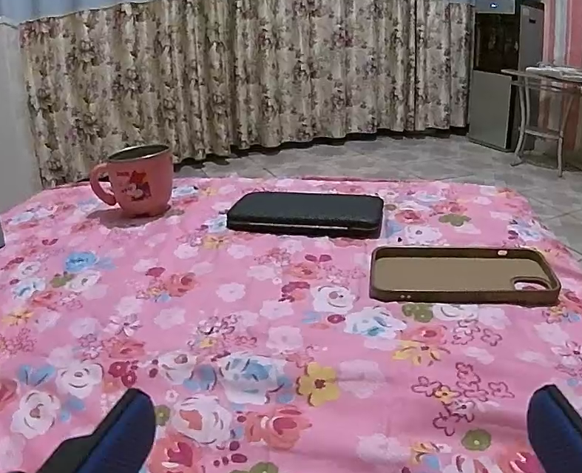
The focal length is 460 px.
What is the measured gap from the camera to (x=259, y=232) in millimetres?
453

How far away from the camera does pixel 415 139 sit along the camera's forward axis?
9.588ft

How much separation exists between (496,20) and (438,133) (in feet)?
3.06

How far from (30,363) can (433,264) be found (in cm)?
31.9

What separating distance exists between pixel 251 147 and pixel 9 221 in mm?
2288

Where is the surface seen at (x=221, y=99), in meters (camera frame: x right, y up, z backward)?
(-0.385, 0.738, -2.381)

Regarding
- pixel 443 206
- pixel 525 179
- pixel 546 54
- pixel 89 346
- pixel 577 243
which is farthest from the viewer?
pixel 546 54

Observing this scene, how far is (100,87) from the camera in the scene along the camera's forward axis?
219.0 centimetres

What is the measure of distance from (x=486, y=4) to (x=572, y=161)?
1.18 meters

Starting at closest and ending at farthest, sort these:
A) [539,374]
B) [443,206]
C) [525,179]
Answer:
[539,374] → [443,206] → [525,179]

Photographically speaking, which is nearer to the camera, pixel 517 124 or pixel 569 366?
pixel 569 366

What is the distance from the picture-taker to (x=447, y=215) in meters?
0.45

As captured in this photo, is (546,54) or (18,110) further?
(546,54)

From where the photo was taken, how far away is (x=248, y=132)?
2.62 metres

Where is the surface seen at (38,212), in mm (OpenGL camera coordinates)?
(-351, 37, -564)

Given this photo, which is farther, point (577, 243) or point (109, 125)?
point (109, 125)

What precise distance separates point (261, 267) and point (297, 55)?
2.43 metres

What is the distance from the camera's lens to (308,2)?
7.990 ft

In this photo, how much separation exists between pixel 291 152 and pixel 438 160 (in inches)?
33.95

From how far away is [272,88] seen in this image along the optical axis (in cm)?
255.8

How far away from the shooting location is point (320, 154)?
2653 millimetres

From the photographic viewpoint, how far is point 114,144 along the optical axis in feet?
7.65

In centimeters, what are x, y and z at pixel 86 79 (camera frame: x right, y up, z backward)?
(-108.9, 82.5, -214.1)
